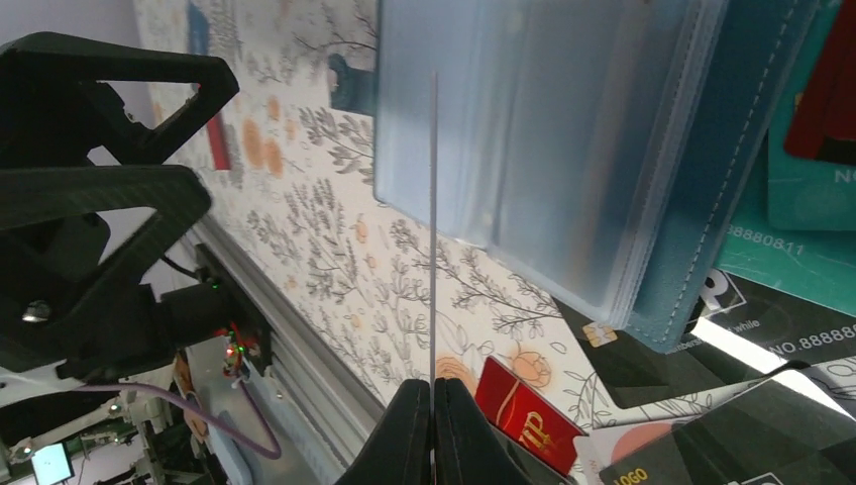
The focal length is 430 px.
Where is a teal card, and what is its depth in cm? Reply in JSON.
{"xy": [813, 186], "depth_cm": 9.8}
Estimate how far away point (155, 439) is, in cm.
318.7
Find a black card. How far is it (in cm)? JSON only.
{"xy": [797, 330], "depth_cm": 11.1}
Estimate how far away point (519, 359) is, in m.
0.19
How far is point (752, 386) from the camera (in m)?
0.12
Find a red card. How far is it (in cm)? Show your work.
Position in the image: (518, 411)
Opposite edges: (480, 380), (575, 456)
Size in the image = sqrt((575 - 480)^2 + (456 - 380)^2) = 122 px
Physical size ≈ 5.2 cm
Distance = focal length * physical size / size in the image = 430 * 5.2 / 122 = 18.3 cm
